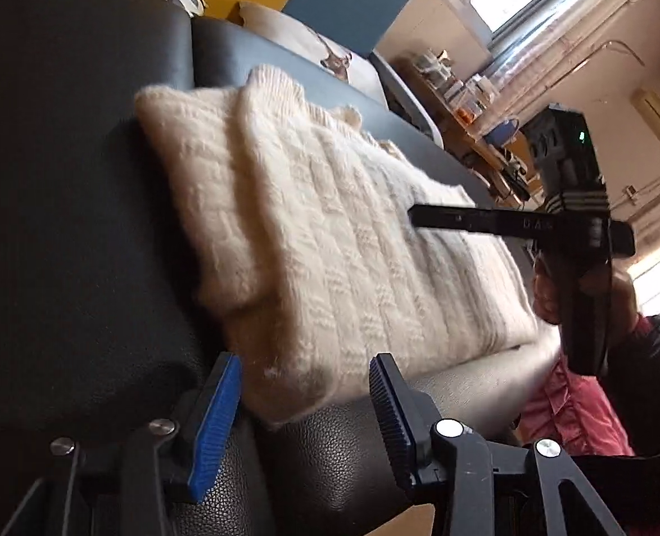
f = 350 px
Work out whether the point at (x=500, y=102) or the point at (x=280, y=368) is the more distant one. Tell me briefly.

The point at (x=500, y=102).

At which pixel can you see a cluttered desk, and how far away, in inches?

(x=468, y=110), 54.3 in

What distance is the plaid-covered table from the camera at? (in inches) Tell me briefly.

I can't spot any plaid-covered table.

How far into the scene is the point at (x=530, y=430), counting from the camera? (in inches) Tell me briefly.

37.0 in.

